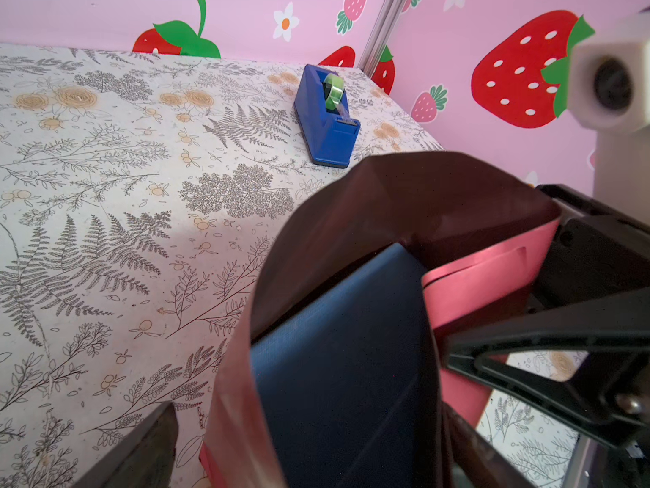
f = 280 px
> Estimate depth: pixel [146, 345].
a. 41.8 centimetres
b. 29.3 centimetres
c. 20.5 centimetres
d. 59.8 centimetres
c. 20.5 centimetres
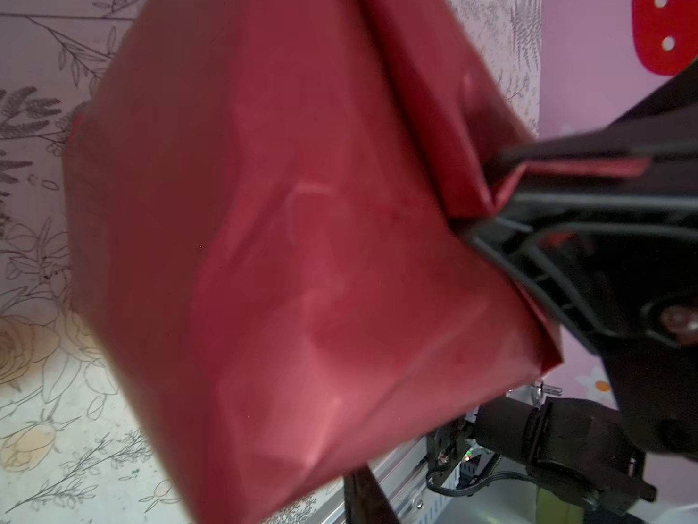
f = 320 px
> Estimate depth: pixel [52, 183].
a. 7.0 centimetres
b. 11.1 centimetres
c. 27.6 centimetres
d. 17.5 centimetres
b. 11.1 centimetres
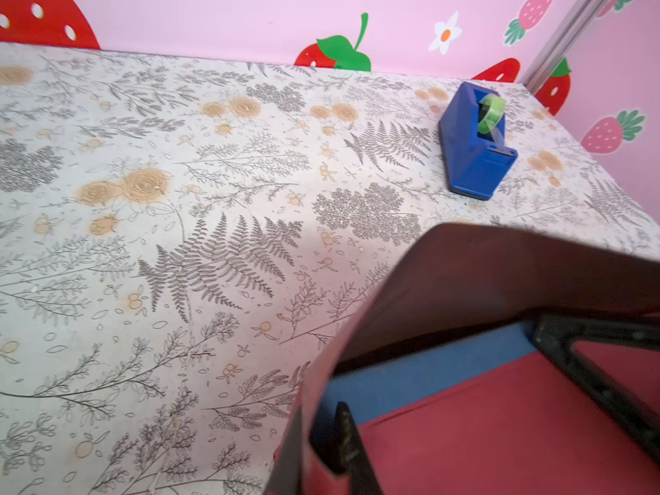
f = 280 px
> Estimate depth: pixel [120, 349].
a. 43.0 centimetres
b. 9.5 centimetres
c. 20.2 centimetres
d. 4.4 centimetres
c. 20.2 centimetres
